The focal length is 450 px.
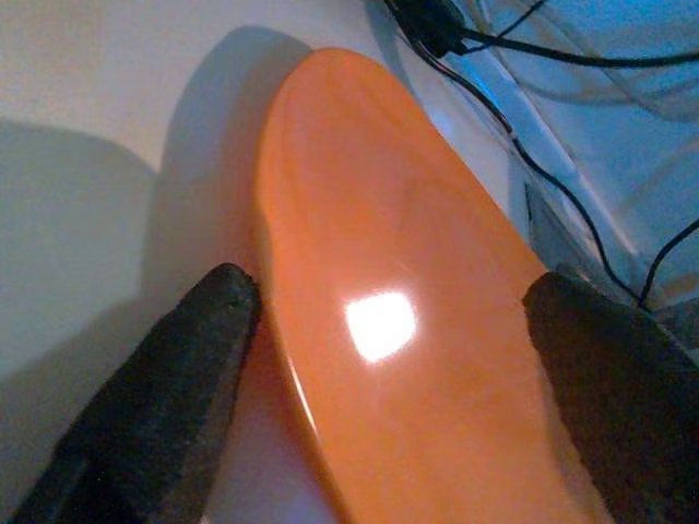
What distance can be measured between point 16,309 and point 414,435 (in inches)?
4.03

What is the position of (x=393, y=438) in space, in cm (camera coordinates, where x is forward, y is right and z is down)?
(12.1, 1.1, 4.8)

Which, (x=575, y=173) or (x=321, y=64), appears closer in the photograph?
(x=321, y=64)

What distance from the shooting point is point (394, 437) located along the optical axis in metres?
0.122

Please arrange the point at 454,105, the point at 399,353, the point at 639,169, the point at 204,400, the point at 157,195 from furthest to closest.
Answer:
the point at 639,169, the point at 454,105, the point at 399,353, the point at 157,195, the point at 204,400

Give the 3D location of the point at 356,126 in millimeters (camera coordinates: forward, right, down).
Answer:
(176, 1, -55)

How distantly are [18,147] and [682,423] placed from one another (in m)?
0.124

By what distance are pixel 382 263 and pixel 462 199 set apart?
93 mm

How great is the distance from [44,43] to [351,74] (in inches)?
4.32

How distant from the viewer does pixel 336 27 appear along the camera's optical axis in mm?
243

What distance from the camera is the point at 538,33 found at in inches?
15.61

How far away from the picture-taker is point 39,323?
0.080m

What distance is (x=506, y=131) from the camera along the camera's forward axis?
1.355 feet

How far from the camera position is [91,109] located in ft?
0.339

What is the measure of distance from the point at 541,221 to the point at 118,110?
0.346 metres

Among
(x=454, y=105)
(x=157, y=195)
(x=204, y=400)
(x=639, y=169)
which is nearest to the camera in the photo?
(x=204, y=400)

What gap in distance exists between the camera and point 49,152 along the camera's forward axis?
9.3 centimetres

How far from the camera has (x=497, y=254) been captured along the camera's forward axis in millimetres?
237

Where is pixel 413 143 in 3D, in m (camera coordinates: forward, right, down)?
(0.213, 0.029, -0.058)

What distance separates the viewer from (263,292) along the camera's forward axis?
0.330ft

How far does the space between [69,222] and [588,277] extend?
0.438 meters

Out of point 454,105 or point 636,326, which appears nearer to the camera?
point 636,326

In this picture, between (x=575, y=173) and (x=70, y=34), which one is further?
(x=575, y=173)
